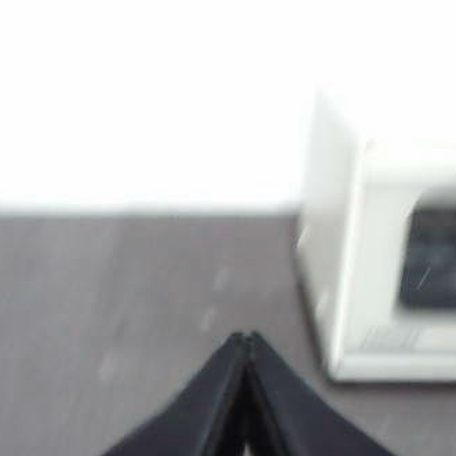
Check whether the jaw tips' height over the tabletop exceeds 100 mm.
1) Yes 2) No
1

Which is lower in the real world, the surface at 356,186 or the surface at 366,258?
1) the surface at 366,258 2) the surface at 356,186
1

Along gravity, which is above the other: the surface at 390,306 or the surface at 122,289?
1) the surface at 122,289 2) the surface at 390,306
2

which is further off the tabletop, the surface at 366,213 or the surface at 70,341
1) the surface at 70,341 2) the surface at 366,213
2

